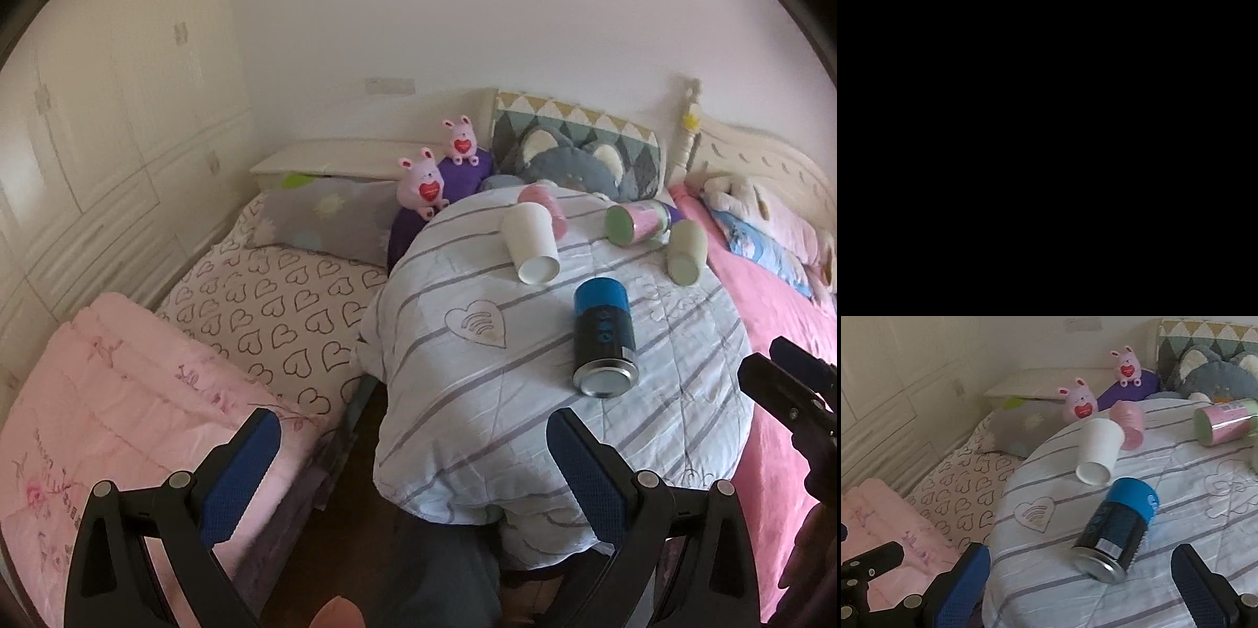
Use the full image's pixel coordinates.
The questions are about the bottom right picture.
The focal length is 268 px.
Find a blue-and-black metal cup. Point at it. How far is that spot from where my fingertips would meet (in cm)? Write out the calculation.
Where the fingertips would meet: at (1081, 551), depth ≈ 12.9 cm
Blue-and-black metal cup: at (1116, 528), depth ≈ 26.2 cm
Ahead = object depth − fingertip depth = 26.2 − 12.9 = 13.3 cm
Right of the fingertips ≈ 3.6 cm
Down from the fingertips ≈ 1.5 cm
Straight-line distance = √(ahead² + right² + down²) = √(13.3² + 3.6² + 1.5²) = 13.9 cm
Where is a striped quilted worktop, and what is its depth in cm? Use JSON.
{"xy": [1257, 525], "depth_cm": 28.0}
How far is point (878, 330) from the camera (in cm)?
114.8
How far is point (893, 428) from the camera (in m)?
1.454
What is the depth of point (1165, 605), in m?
0.241
